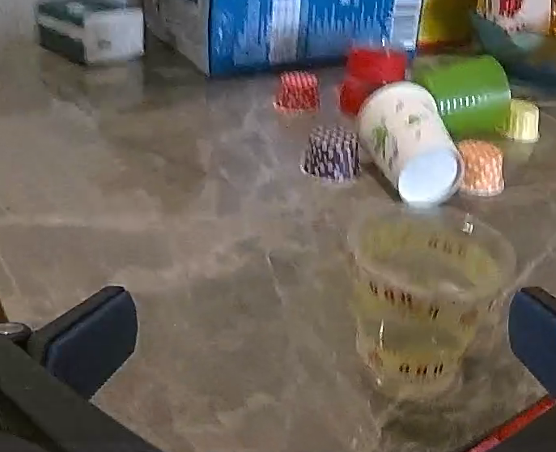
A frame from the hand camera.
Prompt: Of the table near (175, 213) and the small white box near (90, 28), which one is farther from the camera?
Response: The small white box.

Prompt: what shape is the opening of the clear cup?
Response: round

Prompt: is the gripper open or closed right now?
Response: it's open

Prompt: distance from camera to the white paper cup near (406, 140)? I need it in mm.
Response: 425 mm.

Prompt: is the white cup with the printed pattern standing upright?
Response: no, it's lying on its side.

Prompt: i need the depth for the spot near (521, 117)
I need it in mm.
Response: 558 mm.

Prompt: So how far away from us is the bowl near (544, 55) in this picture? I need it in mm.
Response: 683 mm.

